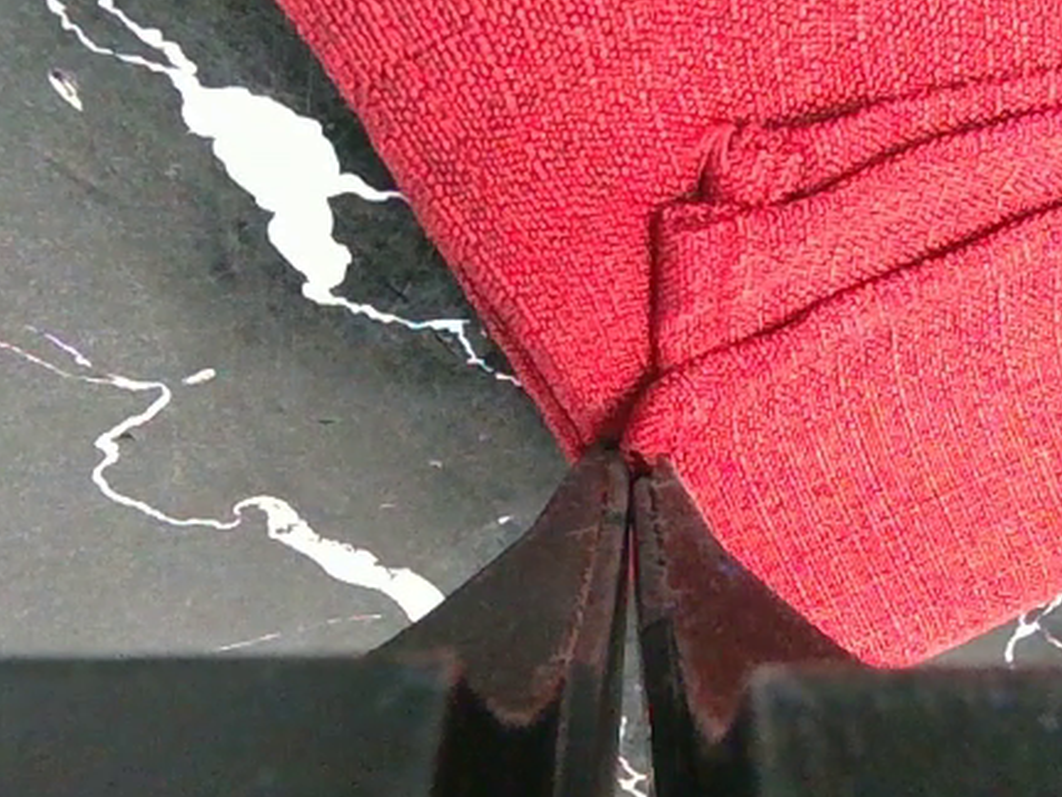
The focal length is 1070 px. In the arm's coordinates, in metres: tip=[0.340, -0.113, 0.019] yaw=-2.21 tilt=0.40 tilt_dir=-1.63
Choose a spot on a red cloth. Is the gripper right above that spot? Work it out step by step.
Red cloth: pixel (1021, 119)
Where the gripper would land: (616, 443)
Error right in the picture ~ 0.051 m
Error up in the picture ~ 0.047 m
Picture right, in the arm's axes = (cos(yaw), sin(yaw)) = (cos(-2.21), sin(-2.21)) = (-0.597, -0.803)
Picture up, in the arm's axes = (-sin(yaw), cos(yaw)) = (0.803, -0.597)
Move = error right * picture right + error up * picture up = 0.051 * (-0.597, -0.803) + 0.047 * (0.803, -0.597) = (0.007, -0.069) m
Target = tip + move = (0.340, -0.113) + (0.007, -0.069) = (0.347, -0.182) m
Distance to move = sqrt(0.007**2 + (-0.069)**2) = 0.069 m
Lined up (within 0.02 m)? 0.069 >= 0.02, so no
